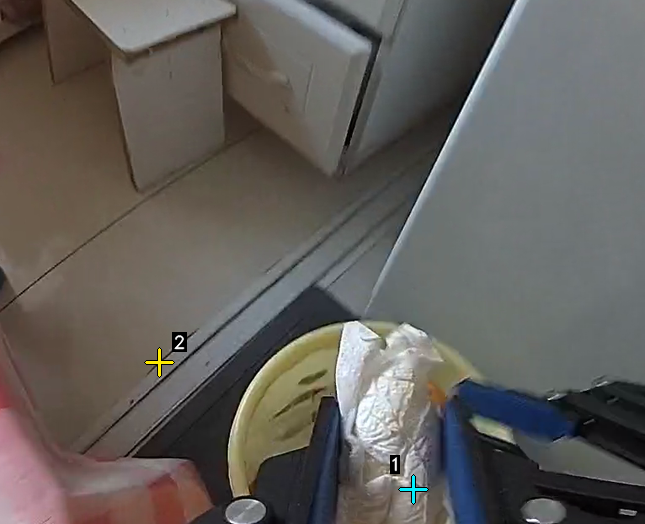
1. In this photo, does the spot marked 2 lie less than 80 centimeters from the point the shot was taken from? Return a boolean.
true
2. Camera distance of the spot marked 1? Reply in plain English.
The spot marked 1 has a depth from the camera of 10.1 centimeters.
